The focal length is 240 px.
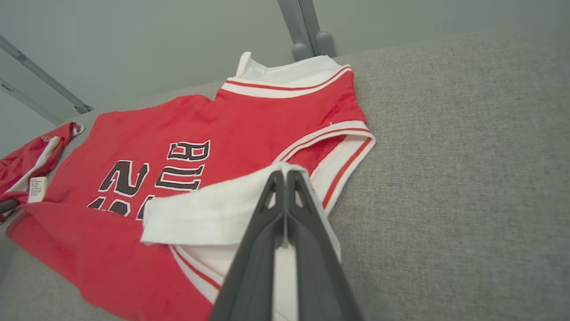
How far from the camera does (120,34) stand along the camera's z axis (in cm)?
63.0

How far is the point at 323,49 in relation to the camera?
56.8cm

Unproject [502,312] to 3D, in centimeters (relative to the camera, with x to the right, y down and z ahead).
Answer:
(9.5, 6.7, 10.3)

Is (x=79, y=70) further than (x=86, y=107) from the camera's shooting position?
No

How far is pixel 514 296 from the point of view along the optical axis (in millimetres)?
105

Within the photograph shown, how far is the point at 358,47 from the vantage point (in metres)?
0.556

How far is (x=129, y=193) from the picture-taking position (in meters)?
0.234

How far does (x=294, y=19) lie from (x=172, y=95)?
0.323 meters

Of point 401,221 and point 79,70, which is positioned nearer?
point 401,221

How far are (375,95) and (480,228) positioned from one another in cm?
12.3

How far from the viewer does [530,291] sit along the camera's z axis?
10.4cm

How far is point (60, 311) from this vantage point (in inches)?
7.43

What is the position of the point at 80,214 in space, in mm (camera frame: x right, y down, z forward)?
(-194, 51, 217)

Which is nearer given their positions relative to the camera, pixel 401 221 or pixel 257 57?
pixel 401 221

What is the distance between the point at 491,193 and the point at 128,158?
0.332 meters

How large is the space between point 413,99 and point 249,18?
1.556 ft

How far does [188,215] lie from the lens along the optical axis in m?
0.146
